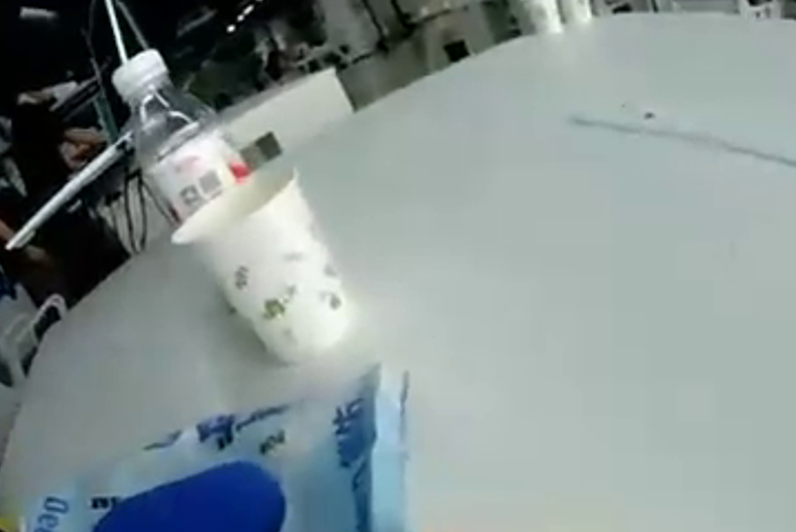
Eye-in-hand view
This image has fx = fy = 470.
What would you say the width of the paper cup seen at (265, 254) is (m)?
0.049 meters

